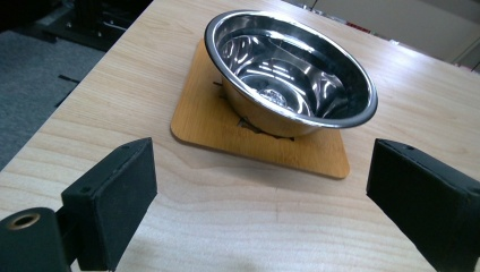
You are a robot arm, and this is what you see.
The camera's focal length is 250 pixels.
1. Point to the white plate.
I can't answer that: there isn't a white plate in the photo.
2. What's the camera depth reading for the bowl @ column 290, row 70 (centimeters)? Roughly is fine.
24 cm
